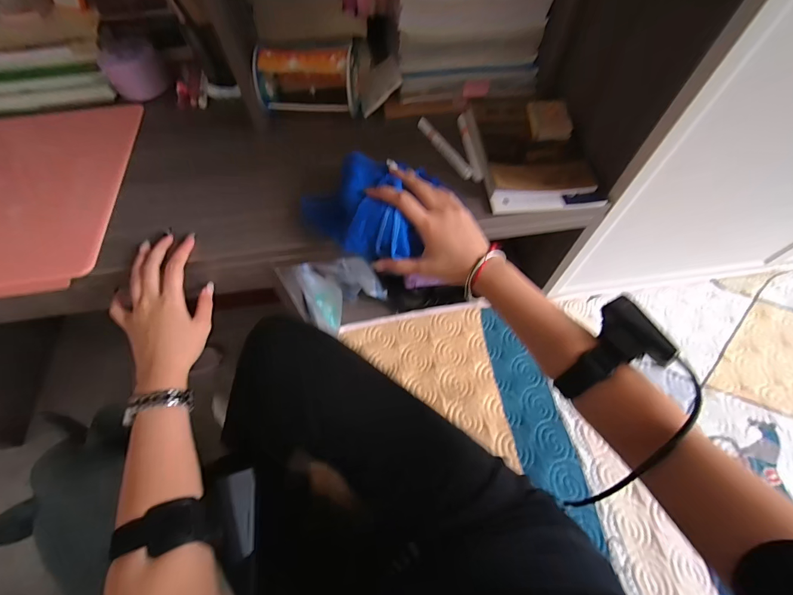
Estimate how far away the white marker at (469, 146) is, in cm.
48.8
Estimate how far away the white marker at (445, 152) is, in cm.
48.6
